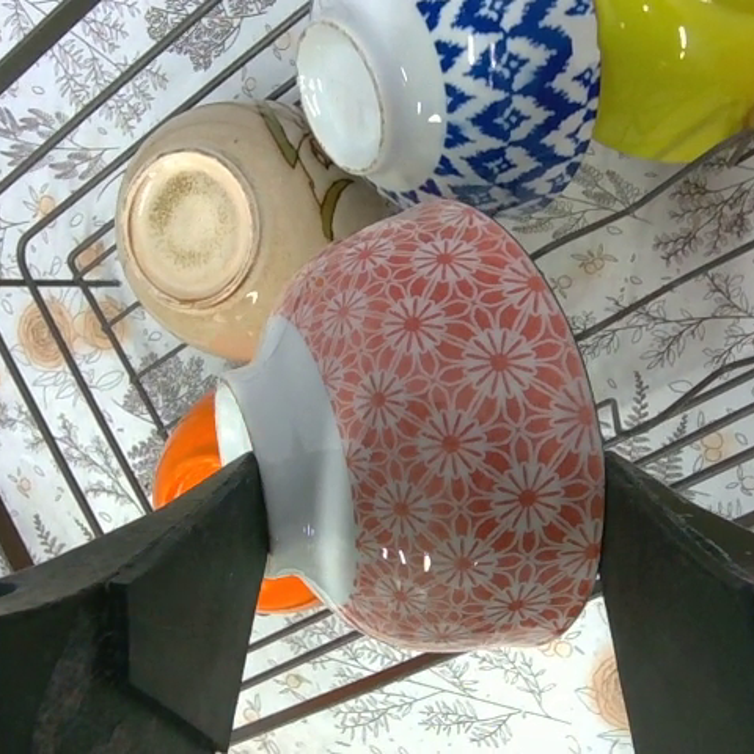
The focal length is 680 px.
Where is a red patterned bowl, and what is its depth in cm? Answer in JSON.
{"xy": [407, 407], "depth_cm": 12.9}
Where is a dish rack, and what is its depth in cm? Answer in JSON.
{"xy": [735, 376], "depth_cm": 29.0}
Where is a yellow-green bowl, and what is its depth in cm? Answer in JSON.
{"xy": [709, 62], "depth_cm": 19.4}
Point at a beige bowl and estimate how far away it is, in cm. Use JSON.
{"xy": [236, 197], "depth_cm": 24.5}
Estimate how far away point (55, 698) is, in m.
0.07
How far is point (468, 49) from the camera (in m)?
0.19
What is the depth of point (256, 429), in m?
0.14
